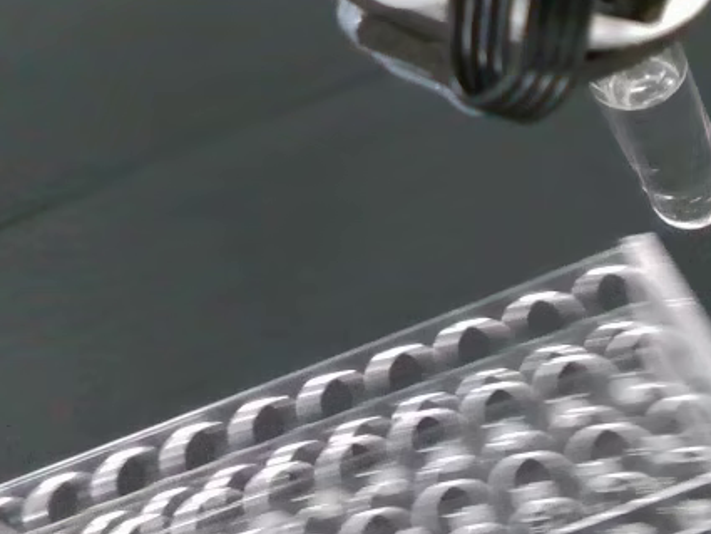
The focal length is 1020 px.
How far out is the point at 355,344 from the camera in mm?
422

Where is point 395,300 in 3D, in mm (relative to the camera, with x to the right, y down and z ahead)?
(17, 14, 428)

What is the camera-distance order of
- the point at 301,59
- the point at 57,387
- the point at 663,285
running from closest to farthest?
the point at 663,285, the point at 57,387, the point at 301,59

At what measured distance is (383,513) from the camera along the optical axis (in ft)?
1.221

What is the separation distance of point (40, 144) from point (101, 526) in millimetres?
232

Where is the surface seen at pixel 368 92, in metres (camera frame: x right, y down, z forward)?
(0.007, -0.086, 0.502)

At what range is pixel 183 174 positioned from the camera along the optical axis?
19.89 inches

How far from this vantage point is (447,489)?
37.0 centimetres

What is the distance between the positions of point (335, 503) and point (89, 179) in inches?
9.14

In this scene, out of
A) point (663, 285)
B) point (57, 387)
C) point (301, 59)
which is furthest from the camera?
point (301, 59)

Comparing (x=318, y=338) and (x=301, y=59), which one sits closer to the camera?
(x=318, y=338)

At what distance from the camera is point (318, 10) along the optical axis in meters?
0.547

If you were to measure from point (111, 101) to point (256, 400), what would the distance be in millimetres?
217

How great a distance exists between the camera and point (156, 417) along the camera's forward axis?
42.9 cm

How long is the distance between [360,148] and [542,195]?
3.69 inches

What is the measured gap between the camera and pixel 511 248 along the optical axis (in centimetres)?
42.6

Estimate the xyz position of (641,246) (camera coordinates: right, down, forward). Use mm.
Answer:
(113, -8, 404)

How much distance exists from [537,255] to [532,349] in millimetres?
45

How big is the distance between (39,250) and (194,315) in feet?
0.331

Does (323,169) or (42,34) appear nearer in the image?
(323,169)

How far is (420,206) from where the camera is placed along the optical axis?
452mm

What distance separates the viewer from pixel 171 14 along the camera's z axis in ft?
1.905

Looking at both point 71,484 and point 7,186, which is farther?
point 7,186
